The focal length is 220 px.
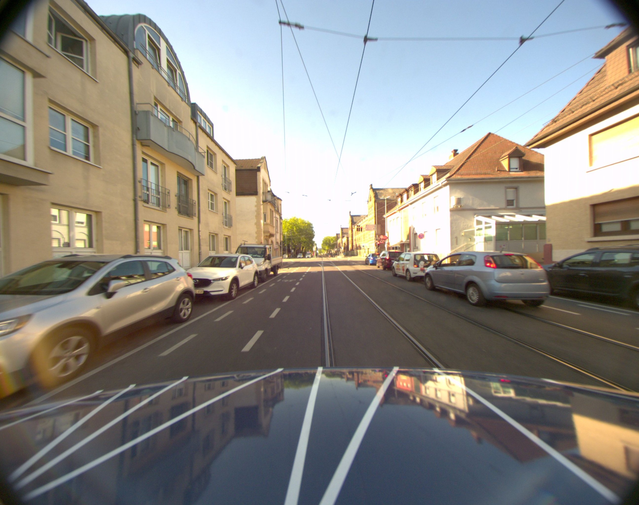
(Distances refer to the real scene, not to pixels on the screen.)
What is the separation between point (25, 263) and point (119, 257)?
2467 mm

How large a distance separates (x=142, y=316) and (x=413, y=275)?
33.0ft

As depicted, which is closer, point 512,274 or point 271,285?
point 512,274

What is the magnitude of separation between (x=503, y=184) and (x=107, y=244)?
26665 millimetres

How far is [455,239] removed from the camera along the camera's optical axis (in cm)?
1973

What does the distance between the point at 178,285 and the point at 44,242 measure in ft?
12.5

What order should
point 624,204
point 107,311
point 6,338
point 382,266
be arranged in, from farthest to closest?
point 382,266 > point 624,204 > point 107,311 > point 6,338

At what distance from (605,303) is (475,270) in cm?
484

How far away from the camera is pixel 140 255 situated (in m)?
8.69

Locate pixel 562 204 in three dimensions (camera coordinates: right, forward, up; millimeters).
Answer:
(11306, 10513, 2376)

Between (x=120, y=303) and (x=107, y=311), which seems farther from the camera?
(x=120, y=303)

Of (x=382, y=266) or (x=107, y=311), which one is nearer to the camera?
(x=107, y=311)

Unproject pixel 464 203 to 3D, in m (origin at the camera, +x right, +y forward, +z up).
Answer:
(12.24, 19.17, 4.38)

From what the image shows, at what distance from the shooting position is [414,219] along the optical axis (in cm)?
2759

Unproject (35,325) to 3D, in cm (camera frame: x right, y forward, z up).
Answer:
(-340, 268, -85)

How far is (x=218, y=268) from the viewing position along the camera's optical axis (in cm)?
974

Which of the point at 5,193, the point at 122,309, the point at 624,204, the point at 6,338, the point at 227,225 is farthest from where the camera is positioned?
the point at 227,225

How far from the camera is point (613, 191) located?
8.64m

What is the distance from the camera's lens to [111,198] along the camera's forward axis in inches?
297

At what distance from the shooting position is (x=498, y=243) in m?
17.6

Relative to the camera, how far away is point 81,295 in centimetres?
325

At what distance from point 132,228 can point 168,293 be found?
526 centimetres

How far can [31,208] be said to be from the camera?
5.45m
